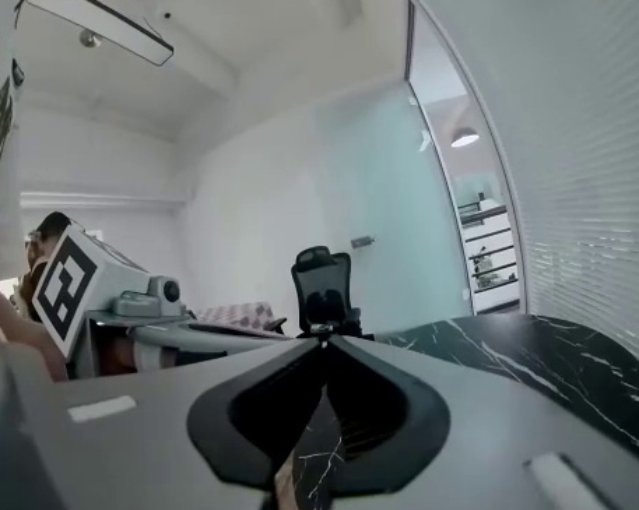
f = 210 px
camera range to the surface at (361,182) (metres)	1.77
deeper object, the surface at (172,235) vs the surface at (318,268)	surface at (172,235)
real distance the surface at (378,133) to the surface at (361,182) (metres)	0.48
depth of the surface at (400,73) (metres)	1.48
